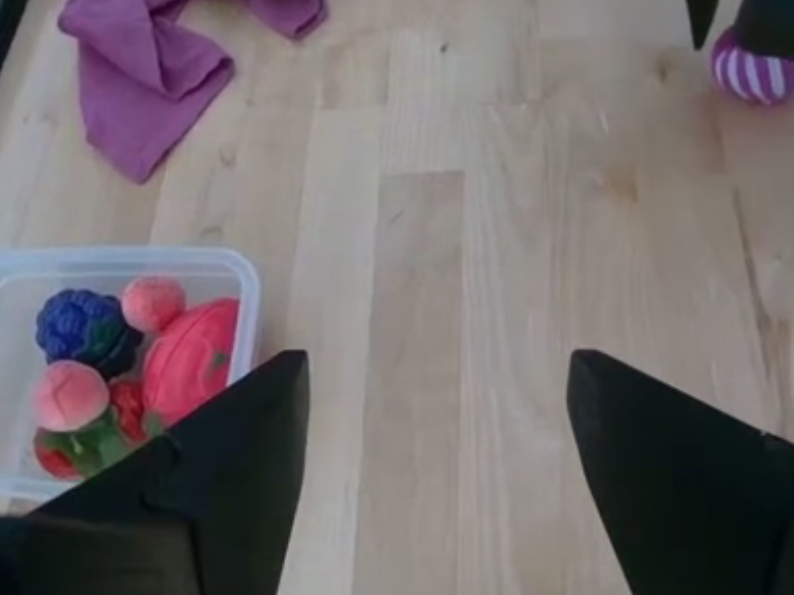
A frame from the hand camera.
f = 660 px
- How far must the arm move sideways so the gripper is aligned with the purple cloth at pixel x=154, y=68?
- Roughly 16.4 cm left for the purple cloth at pixel x=154, y=68.
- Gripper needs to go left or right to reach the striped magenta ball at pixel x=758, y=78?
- Hmm, right.
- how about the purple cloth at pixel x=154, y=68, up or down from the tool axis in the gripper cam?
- The gripper should go up.
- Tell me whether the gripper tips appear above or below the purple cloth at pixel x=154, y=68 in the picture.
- The gripper tips appear below the purple cloth at pixel x=154, y=68 in the picture.
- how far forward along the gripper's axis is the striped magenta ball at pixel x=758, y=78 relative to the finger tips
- 25.5 cm from the fingertips.
